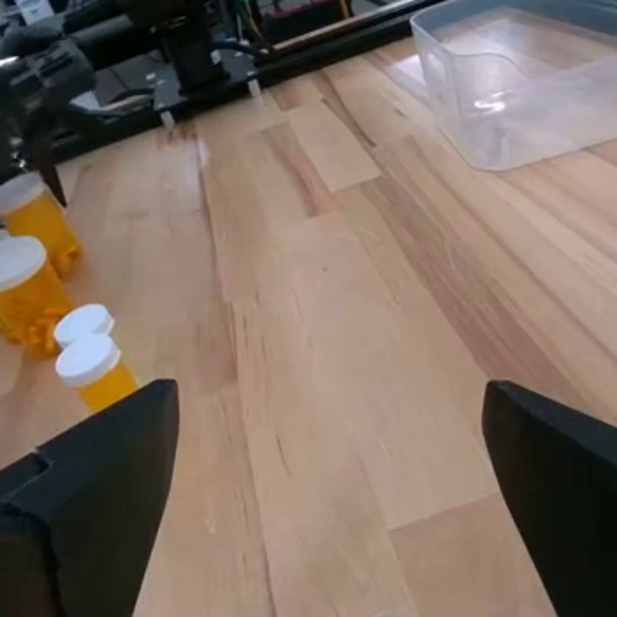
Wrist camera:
[request] Does the straight-line distance between the gripper's fingertips and the small bottle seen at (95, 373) exceed 10 centimeters? True or false?
[reply] True.
[request] Answer right or left: which side of the round white cap seen at (13, 259) is the gripper on in the image?
[reply] Right.
[request] If the robot picked up the round white cap seen at (13, 259) and carried it over to the small bottle, would it move up or down in the image?
[reply] Down.
[request] Is 50 centimeters forward too short, in the sense that the gripper's fingertips would stop short of the round white cap seen at (13, 259)? True or false?
[reply] False.
